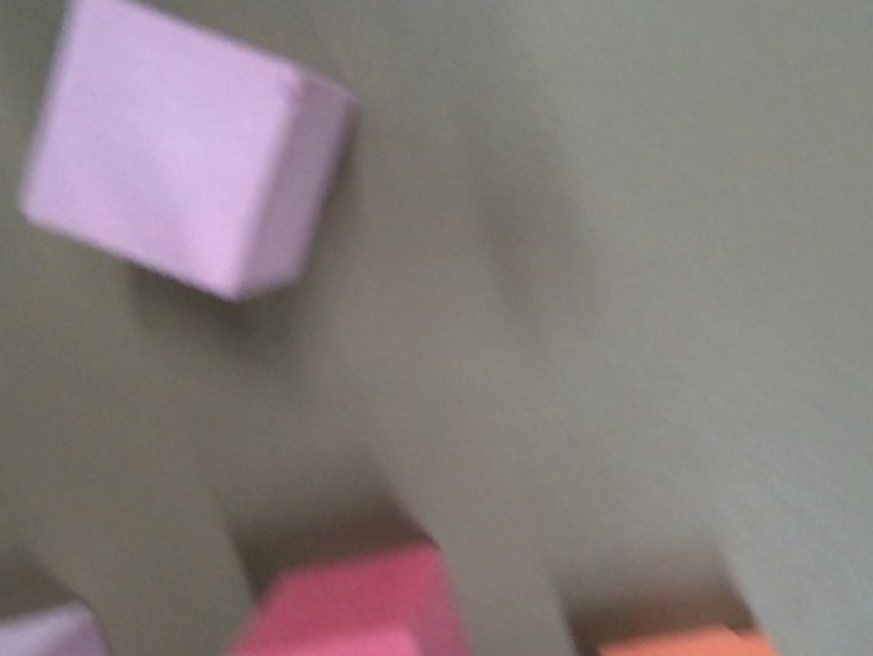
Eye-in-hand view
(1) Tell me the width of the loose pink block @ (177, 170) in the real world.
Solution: Probably around 8.2 centimeters.
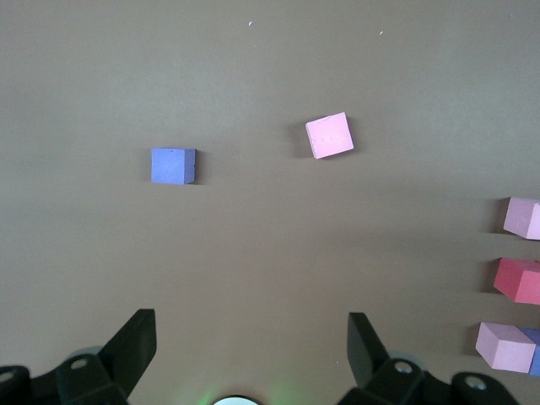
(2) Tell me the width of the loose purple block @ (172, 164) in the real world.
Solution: Probably around 7.5 centimeters.
